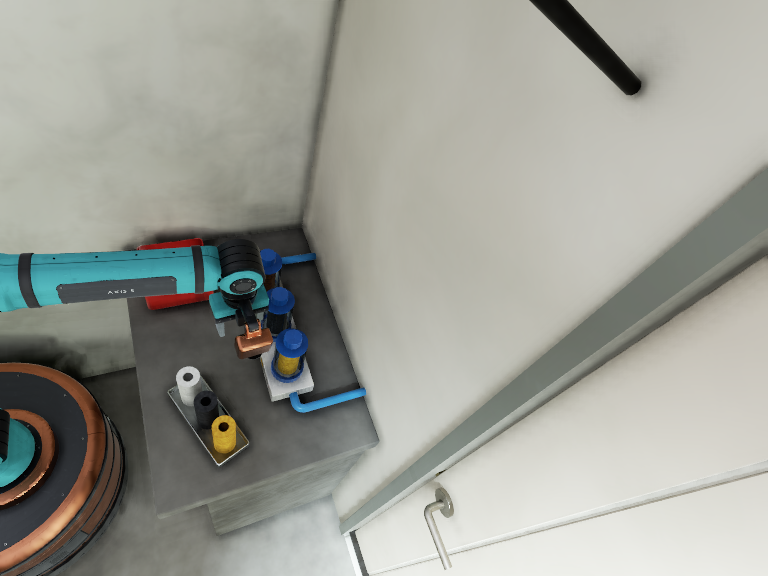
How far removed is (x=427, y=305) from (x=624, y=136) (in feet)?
1.572

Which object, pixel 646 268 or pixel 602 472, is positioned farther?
pixel 602 472

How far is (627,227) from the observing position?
1.535 ft

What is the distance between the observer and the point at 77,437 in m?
1.370

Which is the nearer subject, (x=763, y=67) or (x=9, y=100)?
(x=763, y=67)

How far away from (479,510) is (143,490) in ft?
4.468

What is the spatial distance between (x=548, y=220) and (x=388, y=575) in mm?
1387

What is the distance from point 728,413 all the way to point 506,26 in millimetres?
482

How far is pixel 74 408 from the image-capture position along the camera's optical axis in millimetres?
1410

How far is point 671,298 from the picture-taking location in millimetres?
432

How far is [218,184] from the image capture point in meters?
1.292

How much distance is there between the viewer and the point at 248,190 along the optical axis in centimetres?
135.1

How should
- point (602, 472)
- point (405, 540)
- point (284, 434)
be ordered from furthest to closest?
point (405, 540) → point (284, 434) → point (602, 472)

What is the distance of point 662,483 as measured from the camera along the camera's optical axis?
52.9 cm

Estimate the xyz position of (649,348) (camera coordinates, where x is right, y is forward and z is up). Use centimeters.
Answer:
(28.7, 51.4, -6.5)

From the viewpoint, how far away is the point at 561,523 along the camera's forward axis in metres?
0.702

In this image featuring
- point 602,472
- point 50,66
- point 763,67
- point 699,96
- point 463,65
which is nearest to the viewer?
point 763,67

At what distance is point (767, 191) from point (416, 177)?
54.4 centimetres

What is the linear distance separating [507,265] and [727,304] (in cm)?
26.1

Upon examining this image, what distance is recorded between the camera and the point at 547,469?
705mm

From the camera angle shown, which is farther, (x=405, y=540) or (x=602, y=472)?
(x=405, y=540)

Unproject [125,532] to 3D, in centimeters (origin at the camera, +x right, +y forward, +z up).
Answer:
(-89.0, 163.8, -84.2)

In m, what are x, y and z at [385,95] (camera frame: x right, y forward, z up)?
(0.003, 0.878, 0.355)
